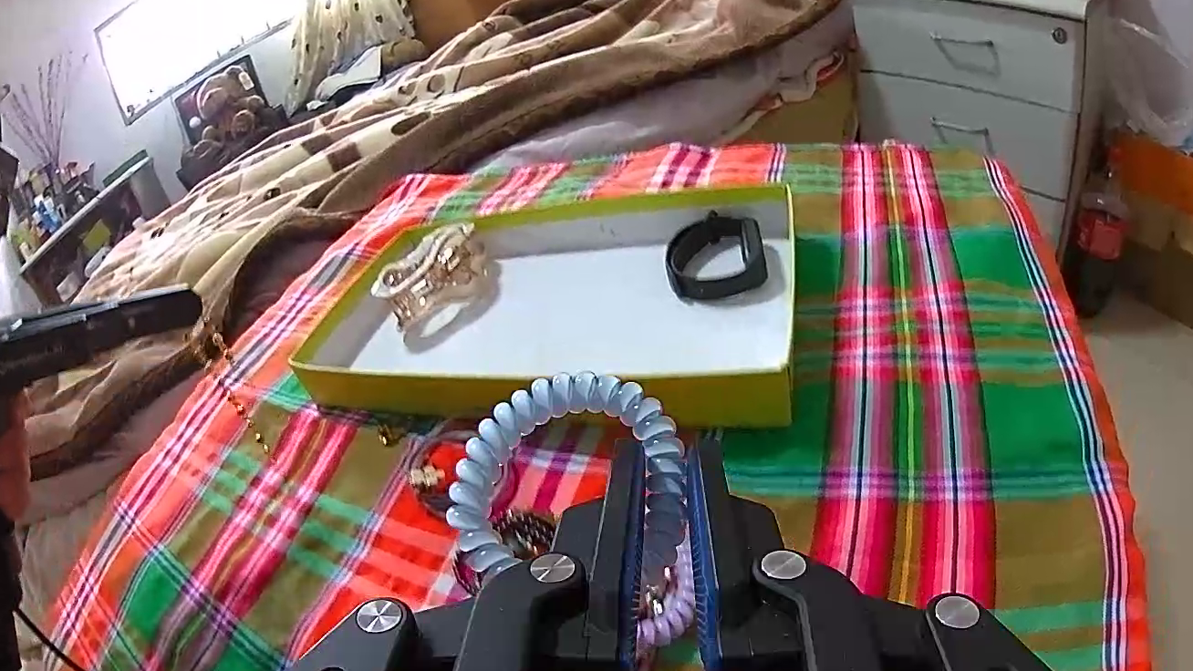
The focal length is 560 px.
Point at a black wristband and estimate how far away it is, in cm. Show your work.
Position in the image: (711, 229)
Edge pixels: (666, 268), (763, 244)
Apparent size = sqrt((763 - 666)^2 + (268 - 244)^2) = 100 px
Physical size ≈ 5.5 cm
Distance = focal length * physical size / apparent size = 560 * 5.5 / 100 = 30.8 cm
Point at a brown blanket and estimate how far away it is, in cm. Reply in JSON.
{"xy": [550, 81], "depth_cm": 70.2}
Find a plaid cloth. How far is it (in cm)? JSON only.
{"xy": [949, 451], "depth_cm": 19.2}
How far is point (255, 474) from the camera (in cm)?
25.9
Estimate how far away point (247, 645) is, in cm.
16.8
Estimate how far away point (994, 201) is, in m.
0.311
